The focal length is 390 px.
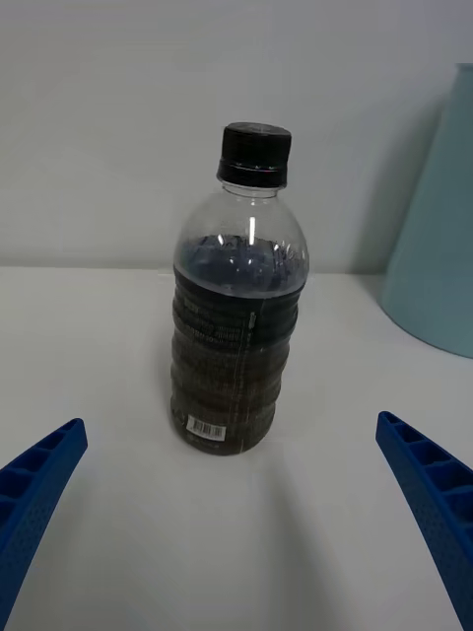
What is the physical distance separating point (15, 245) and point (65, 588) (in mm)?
346

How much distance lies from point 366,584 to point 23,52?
44.2 cm

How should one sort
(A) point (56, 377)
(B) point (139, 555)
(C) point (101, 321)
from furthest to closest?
(C) point (101, 321) → (A) point (56, 377) → (B) point (139, 555)

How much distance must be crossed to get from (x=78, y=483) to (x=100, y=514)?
0.078 feet

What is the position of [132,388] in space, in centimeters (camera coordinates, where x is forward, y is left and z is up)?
(27.9, 7.4, -5.1)

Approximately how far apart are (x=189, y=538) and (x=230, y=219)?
0.511 ft

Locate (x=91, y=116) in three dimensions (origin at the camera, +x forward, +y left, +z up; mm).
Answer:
(350, 131, 183)

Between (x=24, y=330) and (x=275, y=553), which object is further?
(x=24, y=330)

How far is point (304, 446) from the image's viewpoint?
0.249 meters

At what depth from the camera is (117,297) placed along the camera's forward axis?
0.385 m

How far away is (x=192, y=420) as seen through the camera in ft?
0.746

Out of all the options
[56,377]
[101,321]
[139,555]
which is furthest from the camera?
[101,321]

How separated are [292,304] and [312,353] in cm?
15.8

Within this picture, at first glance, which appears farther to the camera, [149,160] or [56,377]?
[149,160]

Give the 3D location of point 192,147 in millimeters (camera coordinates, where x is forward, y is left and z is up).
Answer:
(373, 41, 165)

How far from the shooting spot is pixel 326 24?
32.9cm

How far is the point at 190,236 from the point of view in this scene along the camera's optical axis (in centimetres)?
18.0

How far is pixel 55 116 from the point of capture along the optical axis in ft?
1.138

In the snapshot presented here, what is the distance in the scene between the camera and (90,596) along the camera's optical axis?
0.165m

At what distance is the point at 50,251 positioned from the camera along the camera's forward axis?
1.363 feet

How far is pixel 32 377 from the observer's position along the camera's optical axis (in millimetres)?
280

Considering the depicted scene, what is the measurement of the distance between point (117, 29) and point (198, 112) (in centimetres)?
8.9

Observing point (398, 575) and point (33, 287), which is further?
point (33, 287)
